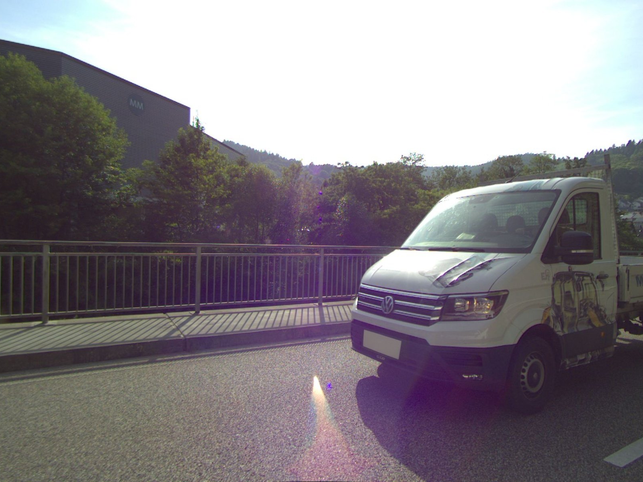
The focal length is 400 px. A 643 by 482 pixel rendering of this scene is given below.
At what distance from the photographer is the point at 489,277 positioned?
4.16 metres

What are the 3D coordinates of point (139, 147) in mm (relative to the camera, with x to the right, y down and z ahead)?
(-18155, -8999, 39392)

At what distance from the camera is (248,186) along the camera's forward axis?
32.3 m

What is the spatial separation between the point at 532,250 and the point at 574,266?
422 millimetres

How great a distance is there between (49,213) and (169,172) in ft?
26.2

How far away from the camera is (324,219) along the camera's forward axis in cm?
4045

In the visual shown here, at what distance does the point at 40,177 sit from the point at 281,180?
51.4 feet

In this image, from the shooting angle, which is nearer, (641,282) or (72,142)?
(641,282)

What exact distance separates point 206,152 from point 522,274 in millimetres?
29397

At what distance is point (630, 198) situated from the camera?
16.1 ft

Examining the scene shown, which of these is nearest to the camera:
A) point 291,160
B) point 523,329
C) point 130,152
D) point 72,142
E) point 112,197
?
point 523,329

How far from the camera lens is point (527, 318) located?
3861 mm

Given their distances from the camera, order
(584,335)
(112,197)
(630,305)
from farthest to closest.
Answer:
(112,197) > (630,305) > (584,335)

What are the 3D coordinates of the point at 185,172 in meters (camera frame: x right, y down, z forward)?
(-11.51, -5.54, 33.34)

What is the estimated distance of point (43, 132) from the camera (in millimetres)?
22863

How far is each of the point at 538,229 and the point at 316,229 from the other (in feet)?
113

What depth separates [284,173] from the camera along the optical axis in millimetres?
33668

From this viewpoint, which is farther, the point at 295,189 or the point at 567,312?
the point at 295,189

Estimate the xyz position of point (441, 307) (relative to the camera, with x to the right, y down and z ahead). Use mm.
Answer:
(1359, 723, 4519)

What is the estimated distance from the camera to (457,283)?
14.6 ft

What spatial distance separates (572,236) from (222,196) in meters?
30.7

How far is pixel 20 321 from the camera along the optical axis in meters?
22.6
